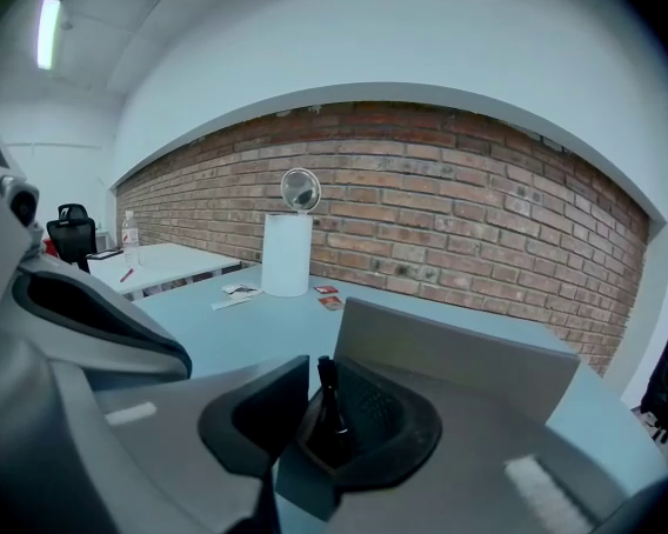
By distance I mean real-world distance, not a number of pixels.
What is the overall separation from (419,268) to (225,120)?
1016 millimetres

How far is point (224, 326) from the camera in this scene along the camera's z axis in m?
0.291

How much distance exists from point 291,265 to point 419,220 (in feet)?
1.393

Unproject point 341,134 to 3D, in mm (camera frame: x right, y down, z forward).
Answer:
(33, -477, 558)

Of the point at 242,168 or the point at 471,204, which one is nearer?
the point at 471,204

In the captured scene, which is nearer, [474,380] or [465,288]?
[474,380]

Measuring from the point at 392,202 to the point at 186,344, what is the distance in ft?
2.112

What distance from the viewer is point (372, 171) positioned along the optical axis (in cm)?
55.6

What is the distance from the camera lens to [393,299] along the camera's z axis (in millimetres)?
538

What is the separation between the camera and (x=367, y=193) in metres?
0.575

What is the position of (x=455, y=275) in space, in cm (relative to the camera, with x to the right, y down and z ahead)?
(40.6, 2.7, 53.2)

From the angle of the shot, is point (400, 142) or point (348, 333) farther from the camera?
point (400, 142)

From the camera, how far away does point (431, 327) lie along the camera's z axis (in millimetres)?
87

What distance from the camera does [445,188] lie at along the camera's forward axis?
499 millimetres

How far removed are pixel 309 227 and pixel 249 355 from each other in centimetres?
33.4

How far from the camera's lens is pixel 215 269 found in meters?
0.669

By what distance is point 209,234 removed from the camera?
0.829 meters
